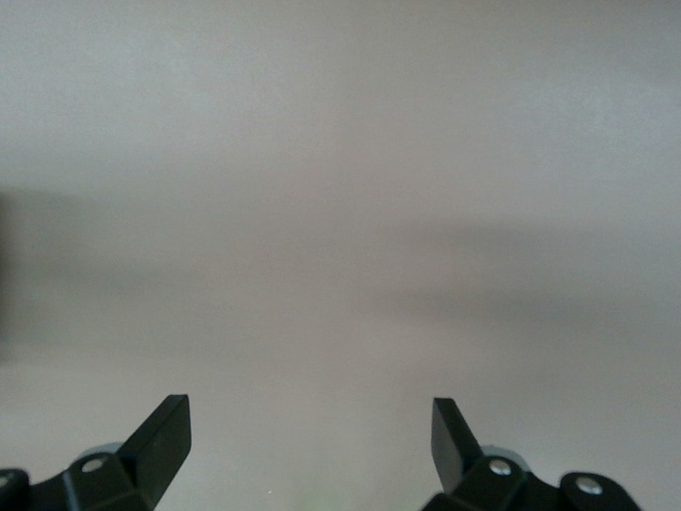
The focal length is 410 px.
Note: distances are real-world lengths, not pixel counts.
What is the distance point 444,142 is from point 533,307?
24.9 centimetres

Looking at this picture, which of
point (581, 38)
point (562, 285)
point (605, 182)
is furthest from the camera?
point (562, 285)

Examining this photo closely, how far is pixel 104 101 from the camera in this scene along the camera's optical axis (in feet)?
1.588

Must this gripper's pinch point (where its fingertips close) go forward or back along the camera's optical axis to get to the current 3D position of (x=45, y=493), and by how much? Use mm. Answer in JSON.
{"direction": "back", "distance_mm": 61}

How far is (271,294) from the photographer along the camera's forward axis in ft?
1.794

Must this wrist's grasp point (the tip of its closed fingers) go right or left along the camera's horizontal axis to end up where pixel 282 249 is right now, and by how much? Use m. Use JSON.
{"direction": "left", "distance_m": 0.067}

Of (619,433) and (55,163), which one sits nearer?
(55,163)

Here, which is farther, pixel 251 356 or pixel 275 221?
pixel 251 356

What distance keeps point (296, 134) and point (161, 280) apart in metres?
0.262

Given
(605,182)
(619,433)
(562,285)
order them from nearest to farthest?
(605,182) → (562,285) → (619,433)

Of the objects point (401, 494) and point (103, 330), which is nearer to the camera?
point (103, 330)

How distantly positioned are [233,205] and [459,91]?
0.303 m

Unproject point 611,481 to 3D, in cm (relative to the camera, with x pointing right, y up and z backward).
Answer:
(6.4, -5.3, -9.7)

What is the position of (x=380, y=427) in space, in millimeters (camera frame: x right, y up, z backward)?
(54, -249, -601)

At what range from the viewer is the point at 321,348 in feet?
1.861

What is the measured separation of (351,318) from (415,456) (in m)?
0.244

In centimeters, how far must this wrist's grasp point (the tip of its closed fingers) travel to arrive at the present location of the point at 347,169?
37.6

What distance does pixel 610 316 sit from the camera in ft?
1.793

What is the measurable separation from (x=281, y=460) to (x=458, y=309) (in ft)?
1.152

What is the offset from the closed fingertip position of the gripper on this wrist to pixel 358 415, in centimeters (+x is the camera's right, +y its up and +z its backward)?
(3.2, -17.0, -43.3)

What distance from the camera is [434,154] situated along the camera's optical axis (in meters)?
0.494

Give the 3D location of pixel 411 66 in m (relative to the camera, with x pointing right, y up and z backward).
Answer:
(0.078, 0.218, -0.468)

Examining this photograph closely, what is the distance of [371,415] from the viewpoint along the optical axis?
1.955ft

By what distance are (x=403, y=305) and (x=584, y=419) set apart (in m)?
0.323

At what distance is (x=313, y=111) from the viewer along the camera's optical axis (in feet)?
1.584

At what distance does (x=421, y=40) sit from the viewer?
18.11 inches

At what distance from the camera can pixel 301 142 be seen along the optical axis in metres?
0.493
